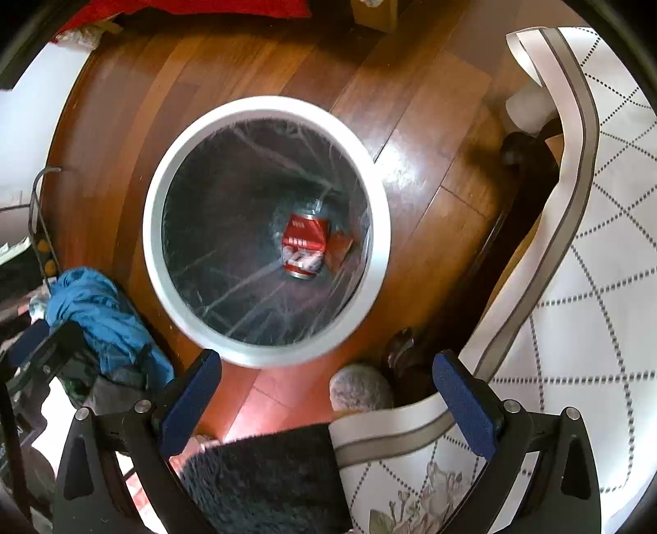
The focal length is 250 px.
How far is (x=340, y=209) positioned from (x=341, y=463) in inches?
13.83

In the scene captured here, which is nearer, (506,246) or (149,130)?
(506,246)

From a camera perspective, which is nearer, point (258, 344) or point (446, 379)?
point (446, 379)

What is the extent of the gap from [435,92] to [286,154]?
1.080 ft

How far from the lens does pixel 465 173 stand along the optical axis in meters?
0.370

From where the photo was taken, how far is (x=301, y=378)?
0.521 meters

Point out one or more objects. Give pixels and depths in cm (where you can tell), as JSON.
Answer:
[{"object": "crushed red cola can", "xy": [306, 246], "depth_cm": 39.6}, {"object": "white checked cloth", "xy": [595, 246]}, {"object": "brown snack wrapper", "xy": [340, 250], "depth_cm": 36.9}]

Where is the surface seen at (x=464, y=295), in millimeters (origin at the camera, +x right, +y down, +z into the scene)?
(239, 28, 396)

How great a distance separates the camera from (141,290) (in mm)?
574

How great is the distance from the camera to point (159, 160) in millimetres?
481

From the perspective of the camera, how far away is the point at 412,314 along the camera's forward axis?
445mm

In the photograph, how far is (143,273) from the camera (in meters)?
0.559

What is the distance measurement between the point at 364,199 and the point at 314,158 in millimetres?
114

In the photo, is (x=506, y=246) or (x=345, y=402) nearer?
(x=506, y=246)

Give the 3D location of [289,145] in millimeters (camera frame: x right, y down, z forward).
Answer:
(-38, -138, 234)

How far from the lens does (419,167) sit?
0.386m

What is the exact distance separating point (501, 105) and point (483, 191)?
199 mm

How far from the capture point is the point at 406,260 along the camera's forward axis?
42.7 cm
